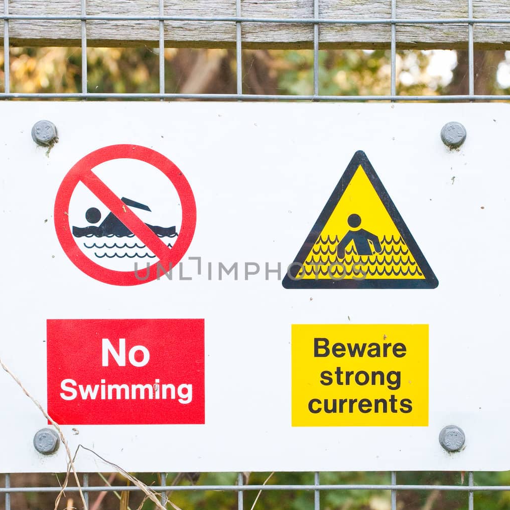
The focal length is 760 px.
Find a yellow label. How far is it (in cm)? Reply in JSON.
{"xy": [360, 375], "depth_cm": 54.6}
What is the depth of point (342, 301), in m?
0.55
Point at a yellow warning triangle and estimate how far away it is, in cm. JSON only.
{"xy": [360, 240], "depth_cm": 54.7}
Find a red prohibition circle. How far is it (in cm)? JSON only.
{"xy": [124, 215], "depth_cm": 54.6}
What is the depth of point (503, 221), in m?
0.55
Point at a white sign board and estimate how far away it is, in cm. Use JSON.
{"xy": [249, 287], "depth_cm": 54.6}
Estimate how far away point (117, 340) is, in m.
0.55
